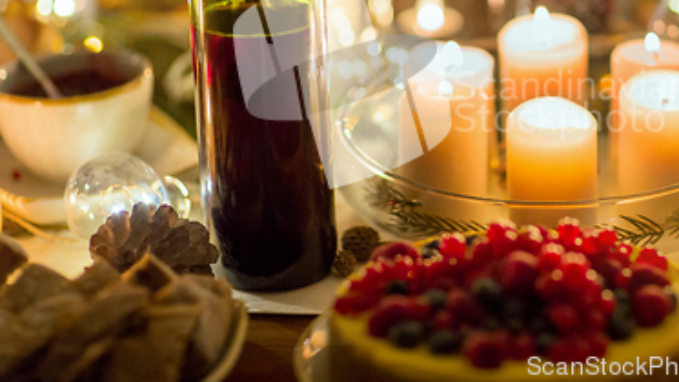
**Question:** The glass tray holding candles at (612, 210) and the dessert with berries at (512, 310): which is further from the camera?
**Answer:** The glass tray holding candles

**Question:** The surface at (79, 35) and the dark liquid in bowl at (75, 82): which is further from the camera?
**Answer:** The surface at (79, 35)

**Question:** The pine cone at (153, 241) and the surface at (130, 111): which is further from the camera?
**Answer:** The surface at (130, 111)

